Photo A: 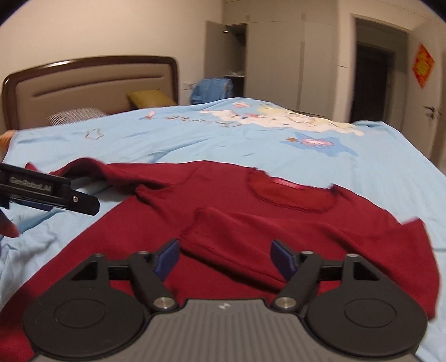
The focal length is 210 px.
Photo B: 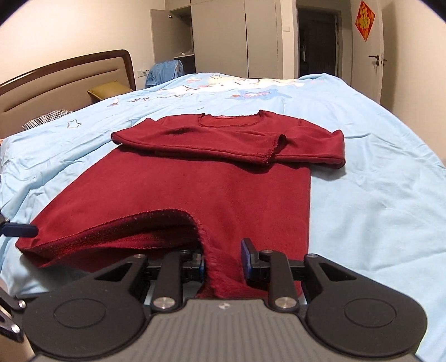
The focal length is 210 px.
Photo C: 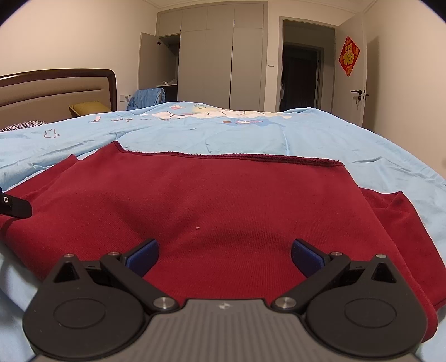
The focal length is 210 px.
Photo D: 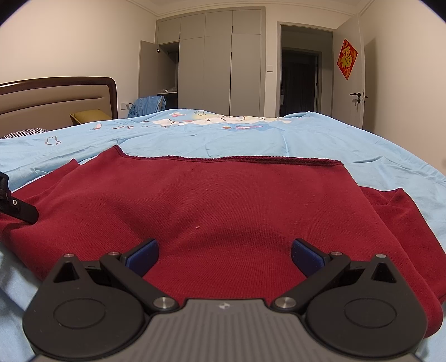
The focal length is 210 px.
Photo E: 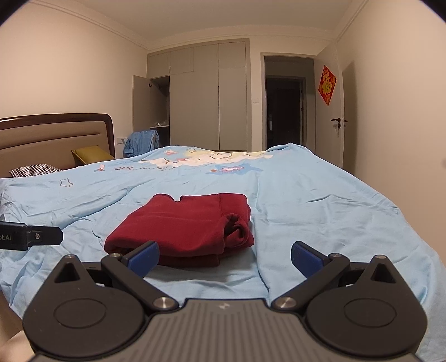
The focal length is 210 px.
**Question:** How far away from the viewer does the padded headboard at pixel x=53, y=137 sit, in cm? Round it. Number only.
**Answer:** 140

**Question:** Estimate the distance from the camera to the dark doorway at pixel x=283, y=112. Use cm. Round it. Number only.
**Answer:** 412

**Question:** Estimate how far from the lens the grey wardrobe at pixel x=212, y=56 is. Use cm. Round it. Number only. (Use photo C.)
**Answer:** 250

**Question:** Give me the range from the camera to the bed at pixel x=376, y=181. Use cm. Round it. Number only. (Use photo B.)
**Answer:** 27

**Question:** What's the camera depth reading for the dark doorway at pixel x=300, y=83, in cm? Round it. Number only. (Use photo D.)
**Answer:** 364

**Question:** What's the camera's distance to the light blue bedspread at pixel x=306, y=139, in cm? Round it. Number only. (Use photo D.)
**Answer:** 55

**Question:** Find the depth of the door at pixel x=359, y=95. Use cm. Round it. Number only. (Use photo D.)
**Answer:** 168

